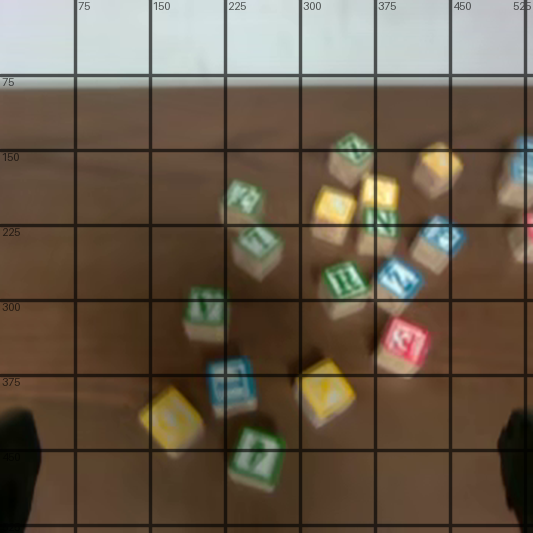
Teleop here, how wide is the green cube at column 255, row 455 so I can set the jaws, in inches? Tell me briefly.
Approximately 1.2 inches.
